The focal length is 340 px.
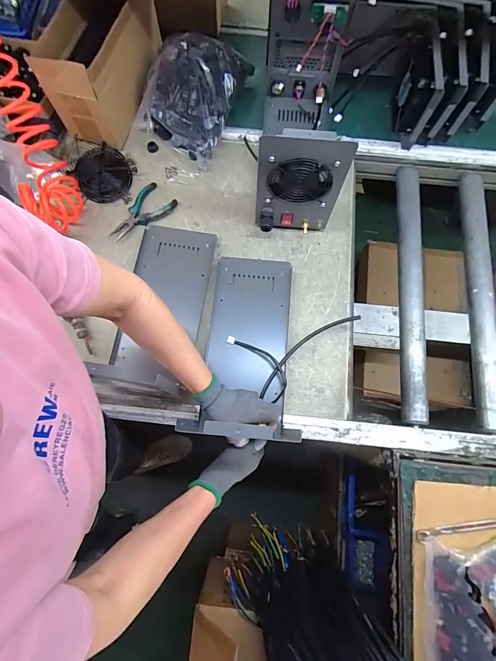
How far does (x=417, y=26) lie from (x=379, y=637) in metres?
1.196

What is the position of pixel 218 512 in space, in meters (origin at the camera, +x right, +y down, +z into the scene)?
(-0.108, 0.671, 1.249)

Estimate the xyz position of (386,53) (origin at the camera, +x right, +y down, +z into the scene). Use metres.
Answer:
(0.325, -0.648, 0.794)

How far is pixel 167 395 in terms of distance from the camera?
0.640 m

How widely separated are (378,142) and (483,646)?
98.5 centimetres

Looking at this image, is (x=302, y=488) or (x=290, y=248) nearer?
(x=290, y=248)

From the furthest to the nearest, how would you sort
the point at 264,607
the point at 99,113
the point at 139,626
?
the point at 139,626
the point at 99,113
the point at 264,607

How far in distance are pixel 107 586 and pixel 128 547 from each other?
0.171 ft

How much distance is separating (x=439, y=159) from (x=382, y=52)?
0.931 feet

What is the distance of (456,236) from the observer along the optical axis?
5.135 feet

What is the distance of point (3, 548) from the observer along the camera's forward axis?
0.694ft

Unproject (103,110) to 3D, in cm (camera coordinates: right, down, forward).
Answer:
(-32.5, -49.4, 76.4)

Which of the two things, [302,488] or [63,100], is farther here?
[302,488]

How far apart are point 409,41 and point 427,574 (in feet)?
3.505

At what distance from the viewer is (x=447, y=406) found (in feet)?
3.606

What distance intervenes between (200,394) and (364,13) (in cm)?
92.7

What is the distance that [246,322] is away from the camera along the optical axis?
67.6 centimetres

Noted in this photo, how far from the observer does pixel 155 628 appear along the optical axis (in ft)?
3.353

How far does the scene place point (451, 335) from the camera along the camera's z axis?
3.053 ft

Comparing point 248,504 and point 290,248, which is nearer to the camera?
point 290,248

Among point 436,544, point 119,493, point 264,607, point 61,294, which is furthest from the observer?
point 119,493

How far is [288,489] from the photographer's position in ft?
4.276

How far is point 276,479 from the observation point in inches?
52.43
